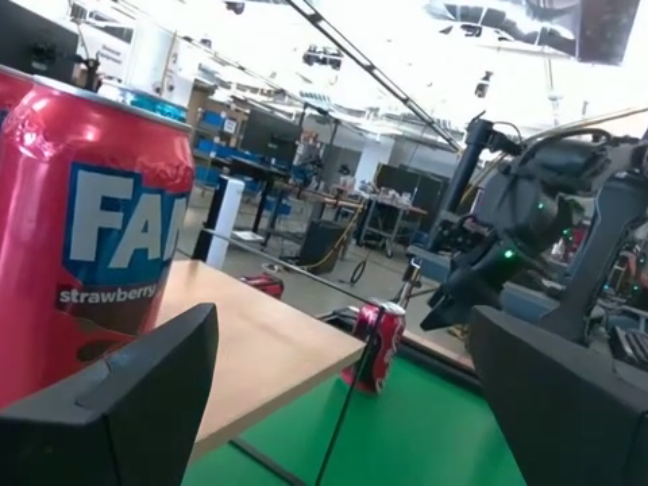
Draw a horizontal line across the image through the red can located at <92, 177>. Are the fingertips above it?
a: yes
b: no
b: no
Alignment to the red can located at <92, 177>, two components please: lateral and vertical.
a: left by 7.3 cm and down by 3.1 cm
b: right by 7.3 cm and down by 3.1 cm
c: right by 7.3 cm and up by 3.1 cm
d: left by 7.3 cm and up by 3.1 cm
d: left by 7.3 cm and up by 3.1 cm
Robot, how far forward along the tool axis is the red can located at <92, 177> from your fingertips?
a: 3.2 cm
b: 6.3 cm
a: 3.2 cm
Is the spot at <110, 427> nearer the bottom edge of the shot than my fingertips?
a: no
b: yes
b: yes
